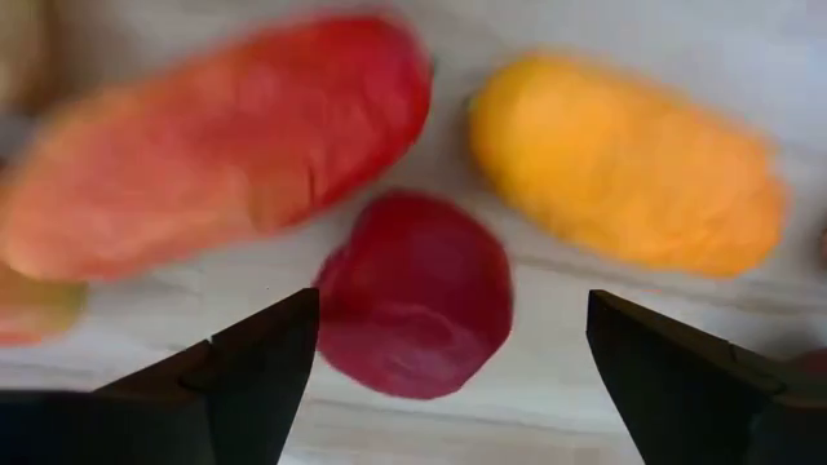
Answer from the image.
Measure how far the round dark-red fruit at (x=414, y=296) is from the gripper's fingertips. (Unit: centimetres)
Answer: 1.1 centimeters
